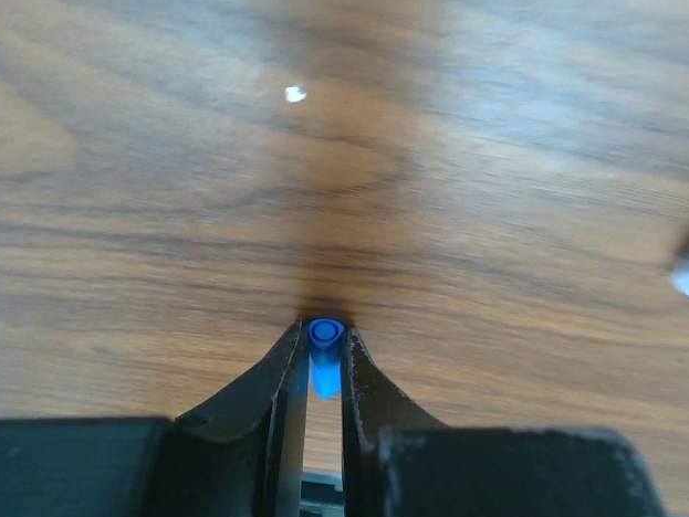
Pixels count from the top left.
(1) Looking at this photo, what's the depth of the surface at column 403, row 18?
Solution: approximately 8.8 cm
(2) Compute the depth of the surface at column 425, row 31 in camera coordinates.
Solution: approximately 8.9 cm
(3) Camera distance of the surface at column 296, row 130?
Solution: approximately 10.5 cm
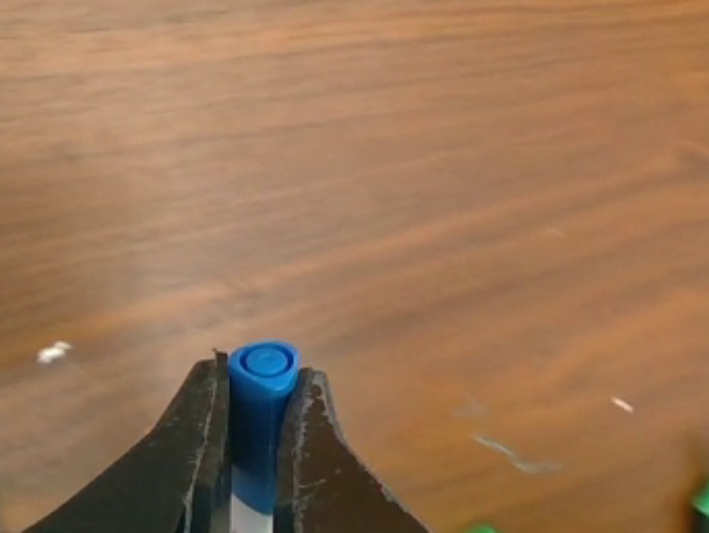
(4) Looking at this photo, what's the depth of the surface at column 19, row 288?
Solution: approximately 21.2 cm
(5) Compute the depth of the surface at column 356, row 220 in camera coordinates.
Solution: approximately 25.4 cm
(6) Camera distance of the surface at column 521, row 486?
Solution: approximately 30.1 cm
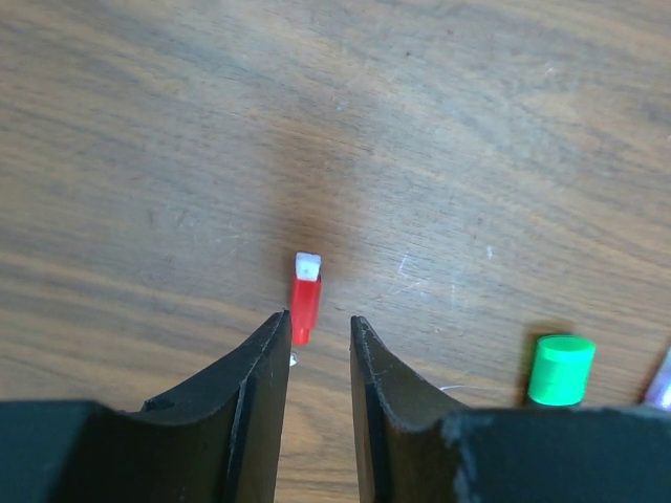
(7) Looking at this photo, what's the depth of the surface at column 433, row 301?
Solution: approximately 19.7 cm
(8) Compute the depth of the surface at column 621, row 225 in camera coordinates.
Solution: approximately 19.0 cm
(9) Camera distance of the surface at column 246, row 321?
Solution: approximately 19.4 cm
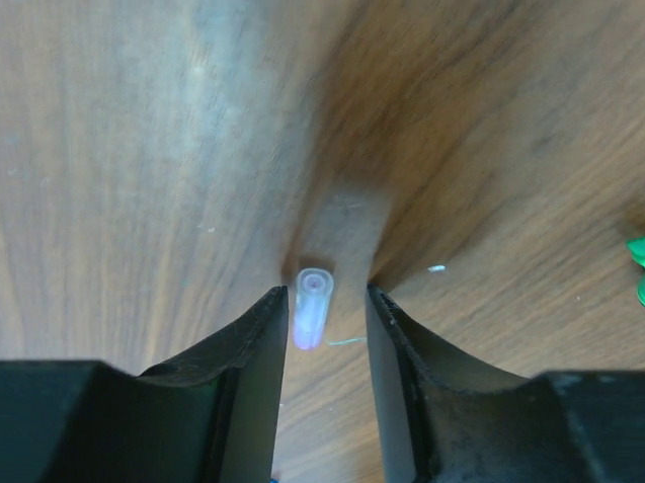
(10) Looking at this photo, what's the depth of the surface at column 485, row 348?
Solution: approximately 16.5 cm
(11) Compute the depth of the surface at column 137, row 97 in camera coordinates.
Solution: approximately 10.4 cm
(12) Camera distance of the surface at column 379, row 249?
Solution: approximately 13.2 cm
